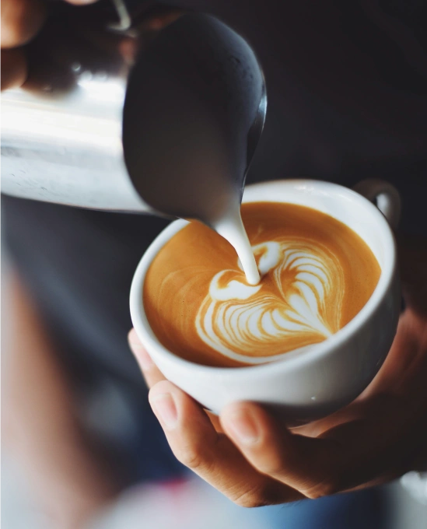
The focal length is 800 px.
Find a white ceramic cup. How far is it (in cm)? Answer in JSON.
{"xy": [324, 359], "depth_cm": 28.3}
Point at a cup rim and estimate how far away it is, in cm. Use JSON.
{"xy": [288, 356], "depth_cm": 30.5}
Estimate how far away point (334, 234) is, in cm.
35.2
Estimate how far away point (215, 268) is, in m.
0.354
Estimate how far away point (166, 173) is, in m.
0.283
